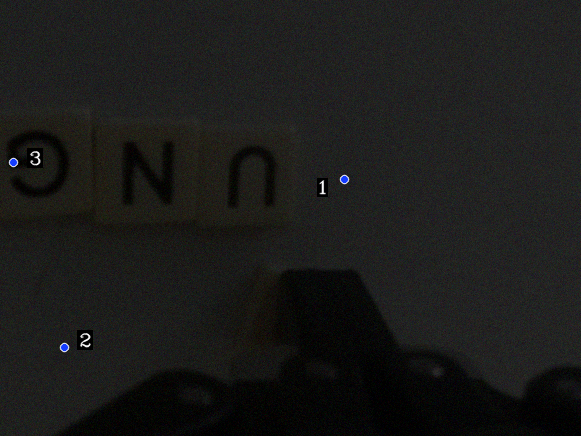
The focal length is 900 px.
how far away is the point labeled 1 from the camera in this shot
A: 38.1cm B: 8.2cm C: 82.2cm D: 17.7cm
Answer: D
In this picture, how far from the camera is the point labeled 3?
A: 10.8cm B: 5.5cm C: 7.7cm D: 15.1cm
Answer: D
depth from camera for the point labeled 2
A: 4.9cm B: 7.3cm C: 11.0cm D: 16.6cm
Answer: D
